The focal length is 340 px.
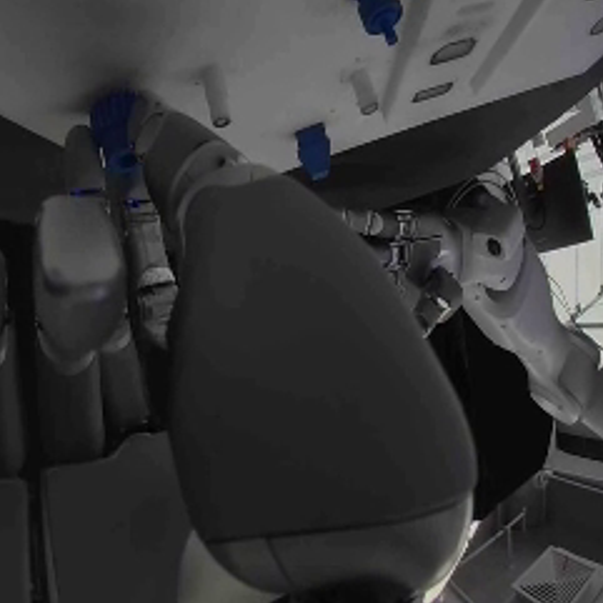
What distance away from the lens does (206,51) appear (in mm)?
101

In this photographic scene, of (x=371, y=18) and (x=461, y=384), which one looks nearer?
(x=371, y=18)

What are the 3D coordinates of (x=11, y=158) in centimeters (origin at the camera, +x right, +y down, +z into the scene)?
(-13.1, -4.9, 10.7)

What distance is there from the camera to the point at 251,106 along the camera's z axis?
14.9cm

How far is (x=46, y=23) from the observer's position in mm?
59

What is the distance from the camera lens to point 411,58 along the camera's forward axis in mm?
136

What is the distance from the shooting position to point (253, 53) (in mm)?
112

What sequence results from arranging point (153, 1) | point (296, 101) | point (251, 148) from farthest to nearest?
point (251, 148) → point (296, 101) → point (153, 1)

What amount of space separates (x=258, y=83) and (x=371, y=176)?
0.859 feet

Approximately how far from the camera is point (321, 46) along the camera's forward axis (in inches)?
4.77

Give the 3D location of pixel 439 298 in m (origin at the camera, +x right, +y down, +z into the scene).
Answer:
(0.129, 0.001, 0.310)

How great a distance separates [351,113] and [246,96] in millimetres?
80

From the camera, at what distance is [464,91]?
0.666 ft

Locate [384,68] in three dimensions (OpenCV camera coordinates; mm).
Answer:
(45, -89, 150)

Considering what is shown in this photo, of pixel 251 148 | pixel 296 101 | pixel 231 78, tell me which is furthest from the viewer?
pixel 251 148

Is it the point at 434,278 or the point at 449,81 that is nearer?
the point at 449,81

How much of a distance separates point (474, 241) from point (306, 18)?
310 mm

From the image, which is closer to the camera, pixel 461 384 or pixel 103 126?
pixel 103 126

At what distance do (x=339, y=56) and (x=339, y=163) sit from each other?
0.159 metres

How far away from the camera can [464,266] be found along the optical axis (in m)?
0.363

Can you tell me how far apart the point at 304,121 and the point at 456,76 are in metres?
0.094

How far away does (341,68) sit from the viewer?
5.59 inches
